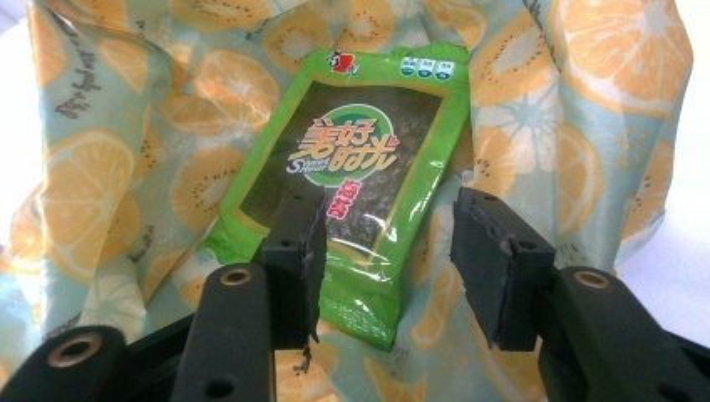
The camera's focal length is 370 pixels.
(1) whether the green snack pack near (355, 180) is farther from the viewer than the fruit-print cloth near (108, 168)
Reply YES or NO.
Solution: YES
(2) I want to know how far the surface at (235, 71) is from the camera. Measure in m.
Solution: Close to 0.20 m.
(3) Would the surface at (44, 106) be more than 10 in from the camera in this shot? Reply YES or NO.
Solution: NO
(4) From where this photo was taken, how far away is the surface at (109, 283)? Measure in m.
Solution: Approximately 0.16 m.
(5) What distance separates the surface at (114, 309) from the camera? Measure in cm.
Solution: Its depth is about 15 cm.
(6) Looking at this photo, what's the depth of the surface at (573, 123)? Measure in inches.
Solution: It's roughly 4 in from the lens.
